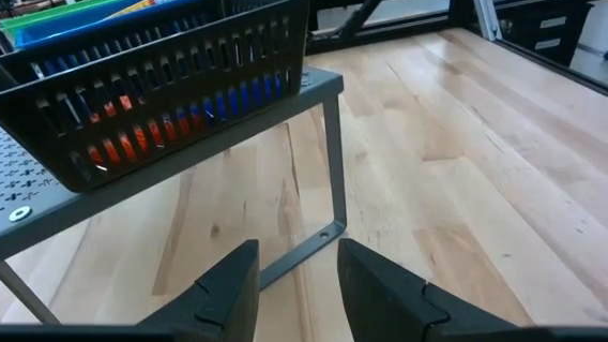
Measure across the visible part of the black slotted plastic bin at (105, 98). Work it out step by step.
Actual size ≈ 13.9 cm
Edge pixels: (9, 133), (303, 44)
Apparent size = √((303 − 9)² + (133 − 44)²) = 307 px
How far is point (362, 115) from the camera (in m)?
0.449
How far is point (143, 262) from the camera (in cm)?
30.9
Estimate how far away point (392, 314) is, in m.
0.070
